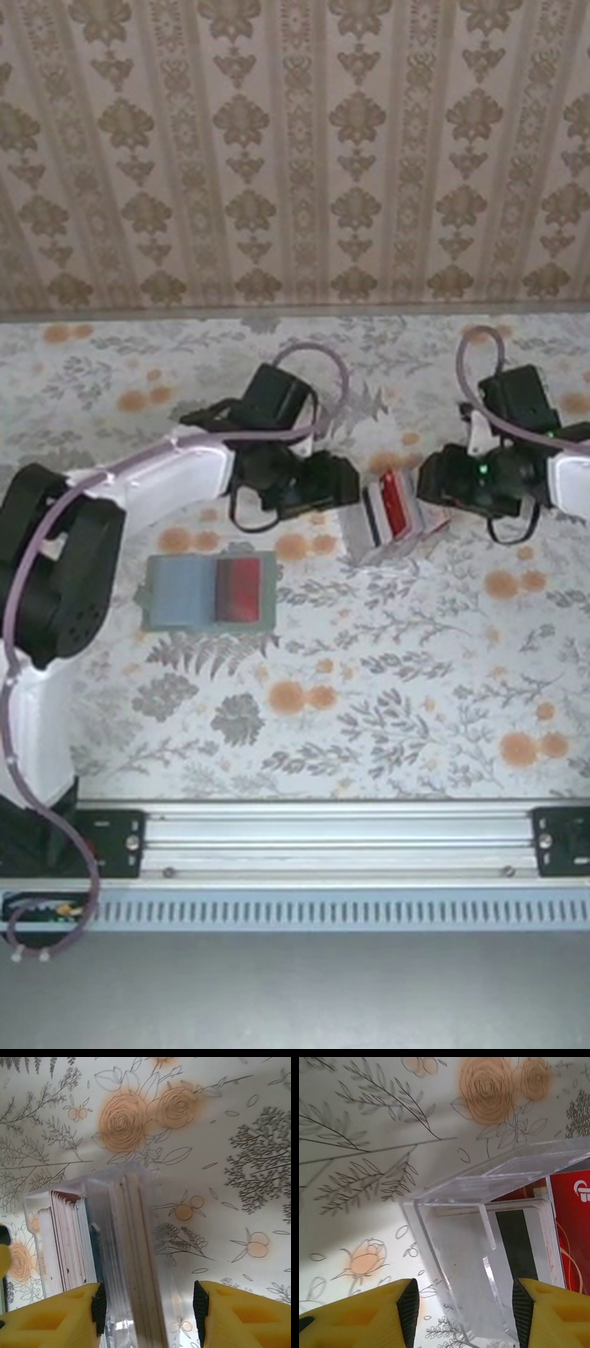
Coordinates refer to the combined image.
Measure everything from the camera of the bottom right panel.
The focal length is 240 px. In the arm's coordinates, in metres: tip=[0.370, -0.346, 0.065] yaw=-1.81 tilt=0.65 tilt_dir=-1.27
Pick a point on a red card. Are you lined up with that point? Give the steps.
Red card: pixel (583, 1233)
Where the gripper would land if lowered vertically: (419, 1255)
Gap right in the picture ≈ 0.063 m
Gap up in the picture ≈ 0.015 m
Picture right, in the arm's axes = (cos(yaw), sin(yaw)) = (cos(-1.81), sin(-1.81)) = (-0.237, -0.972)
Picture up, in the arm's axes = (-sin(yaw), cos(yaw)) = (0.972, -0.237)
Move = gap right · picture right + gap up · picture up = 0.063 · (-0.237, -0.972) + 0.015 · (0.972, -0.237) = (0.000, -0.065) m
New position = tip + move = (0.370, -0.346) + (0.000, -0.065) = (0.370, -0.411) m
Distance to move = √(0.000² + (-0.065)²) = 0.065 m
Lined up (within 0.02 m)? 0.065 ≥ 0.02, so no
